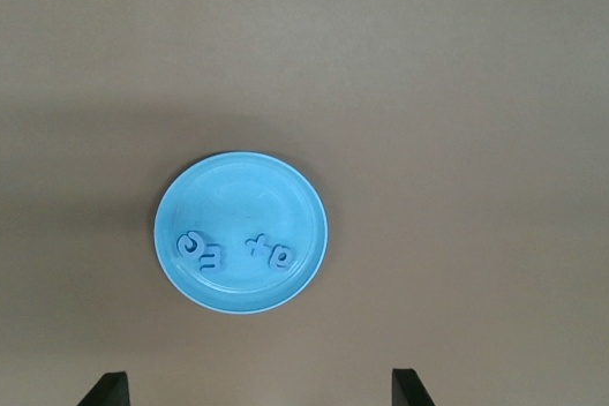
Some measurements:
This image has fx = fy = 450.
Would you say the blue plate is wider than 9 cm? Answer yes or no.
yes
